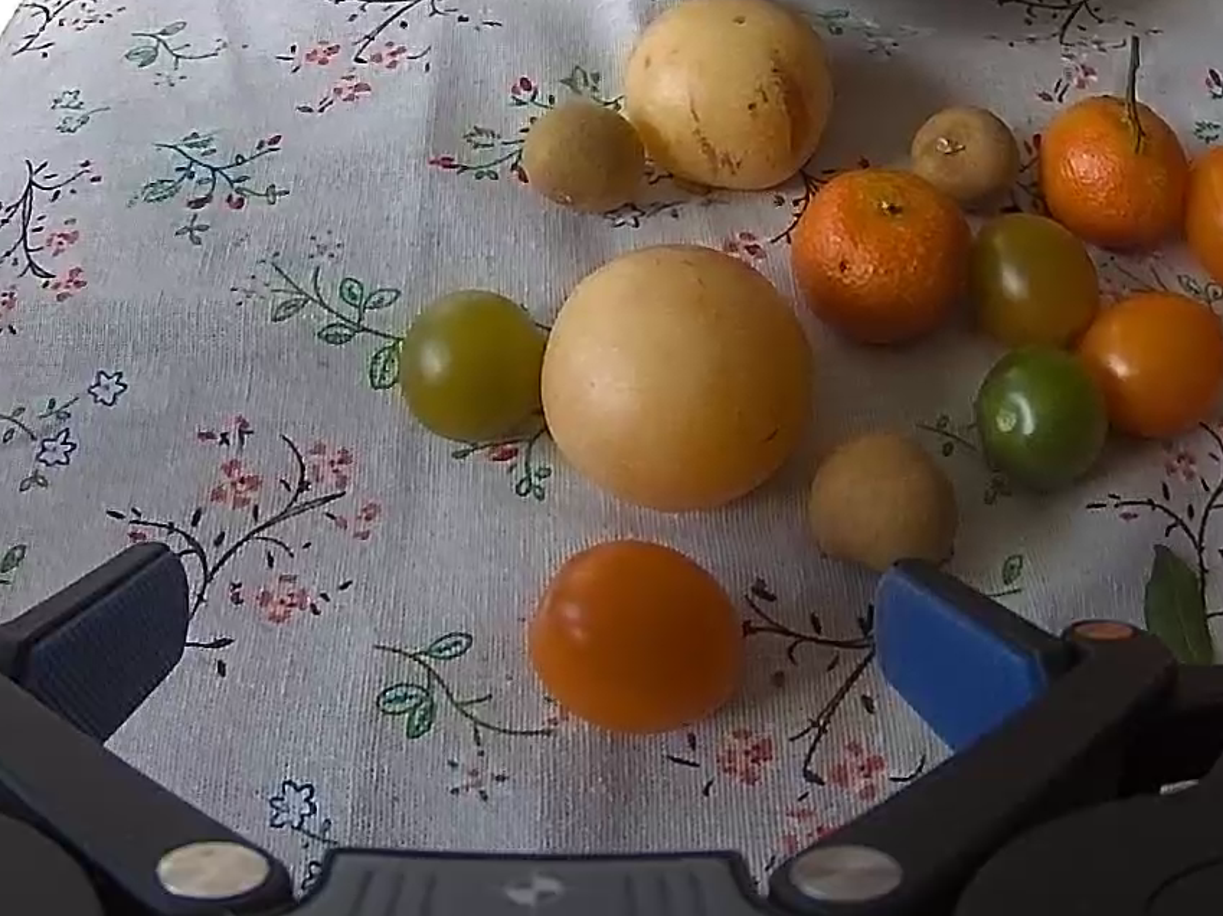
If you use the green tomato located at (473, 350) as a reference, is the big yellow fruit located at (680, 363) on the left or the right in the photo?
right

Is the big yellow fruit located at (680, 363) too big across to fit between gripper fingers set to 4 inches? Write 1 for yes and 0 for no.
0

